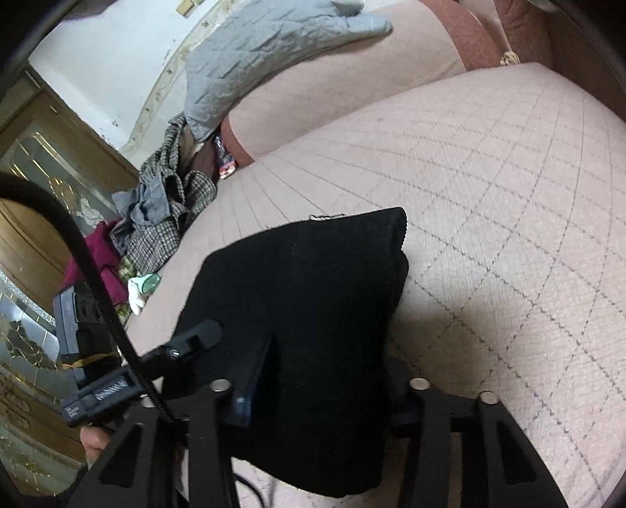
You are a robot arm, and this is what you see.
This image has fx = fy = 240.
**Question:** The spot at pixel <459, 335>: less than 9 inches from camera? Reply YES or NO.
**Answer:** YES

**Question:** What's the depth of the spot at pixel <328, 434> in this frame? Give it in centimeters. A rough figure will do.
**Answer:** Maybe 8 centimeters.

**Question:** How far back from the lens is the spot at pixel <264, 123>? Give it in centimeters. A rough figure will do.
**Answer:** The spot at pixel <264, 123> sits about 54 centimeters away.

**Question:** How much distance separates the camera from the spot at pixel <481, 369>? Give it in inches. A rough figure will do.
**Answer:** Its depth is about 3 inches.

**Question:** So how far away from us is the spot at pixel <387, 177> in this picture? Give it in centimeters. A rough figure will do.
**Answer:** Around 21 centimeters.

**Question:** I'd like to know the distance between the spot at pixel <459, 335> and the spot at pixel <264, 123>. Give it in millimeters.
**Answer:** 649 millimeters

